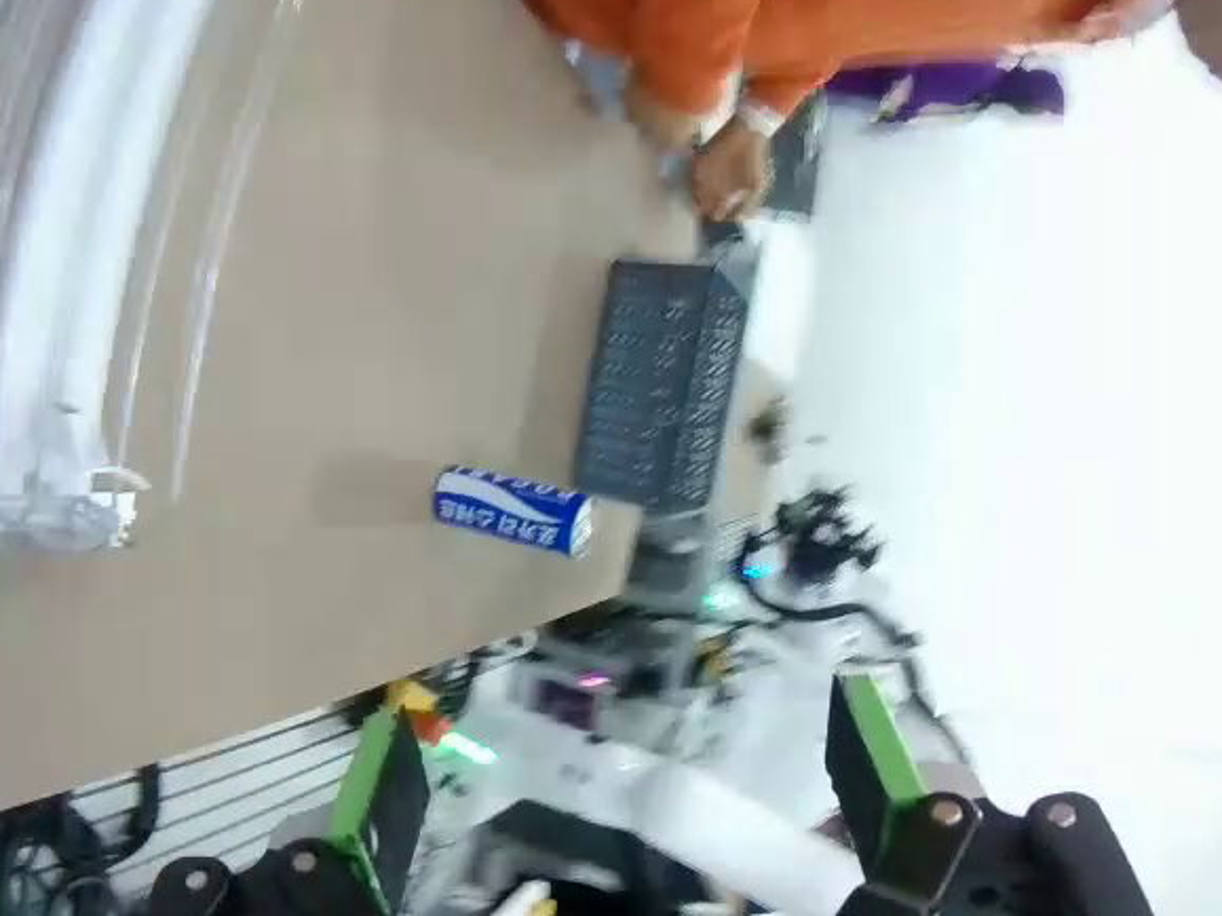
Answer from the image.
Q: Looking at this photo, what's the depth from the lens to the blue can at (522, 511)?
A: 23.6 inches
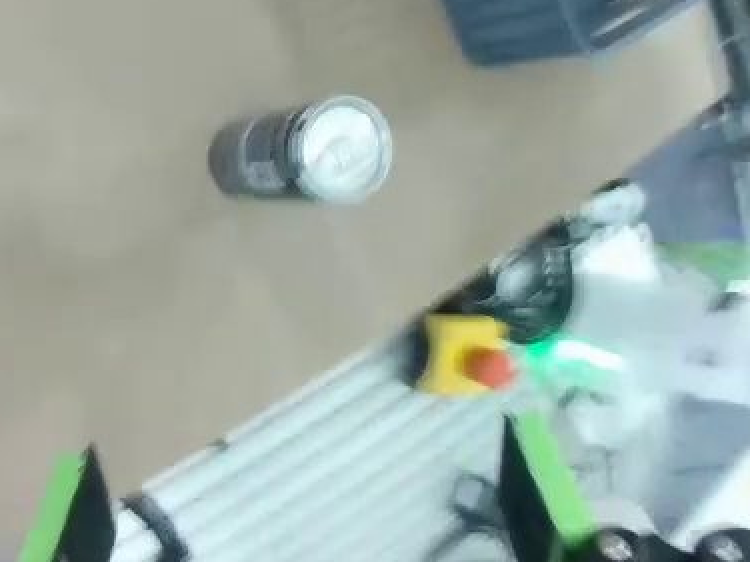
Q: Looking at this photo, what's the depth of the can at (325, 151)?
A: 14.4 inches
